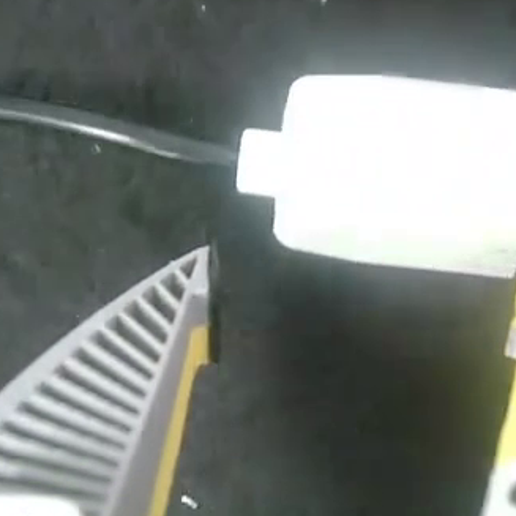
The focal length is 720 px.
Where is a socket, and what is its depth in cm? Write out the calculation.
Position in the image: (417, 169)
Opposite edges: (398, 265), (418, 79)
Span in pixels = sqrt((418 - 398)^2 + (265 - 79)^2) = 187 px
Physical span ≈ 3.5 cm
Depth = focal length * physical span / span in pixels = 720 * 3.5 / 187 = 13.5 cm
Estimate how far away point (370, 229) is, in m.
0.129
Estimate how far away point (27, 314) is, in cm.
15.2
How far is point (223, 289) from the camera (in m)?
0.153
